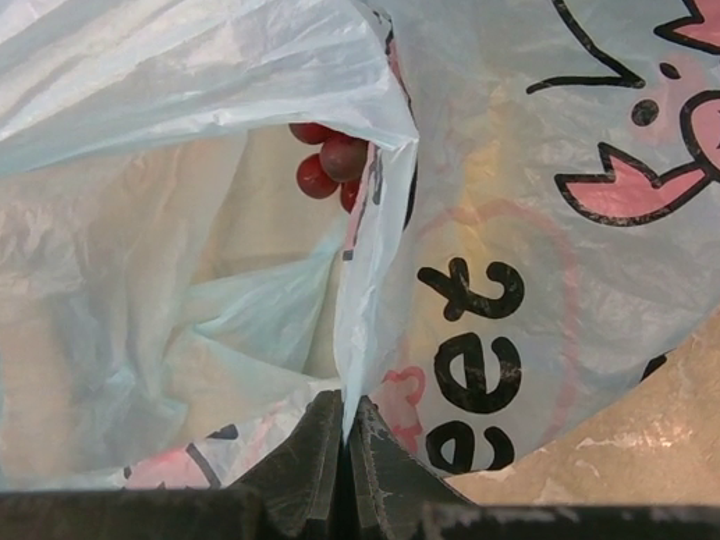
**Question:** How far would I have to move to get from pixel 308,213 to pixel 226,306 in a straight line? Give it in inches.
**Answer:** 2.5 in.

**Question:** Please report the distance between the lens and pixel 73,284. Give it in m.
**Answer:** 0.266 m.

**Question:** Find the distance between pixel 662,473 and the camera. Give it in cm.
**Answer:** 23.9 cm.

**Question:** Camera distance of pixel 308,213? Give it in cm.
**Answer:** 31.6 cm.

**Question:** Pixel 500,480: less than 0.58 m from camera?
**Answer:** Yes.

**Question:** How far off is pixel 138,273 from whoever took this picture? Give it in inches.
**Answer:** 11.5 in.

